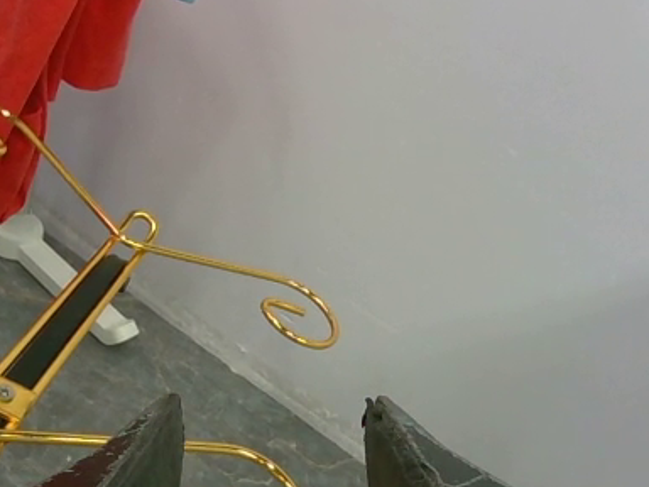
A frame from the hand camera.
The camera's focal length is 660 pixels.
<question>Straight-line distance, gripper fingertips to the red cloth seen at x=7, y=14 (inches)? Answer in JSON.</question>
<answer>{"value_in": 15.4}</answer>
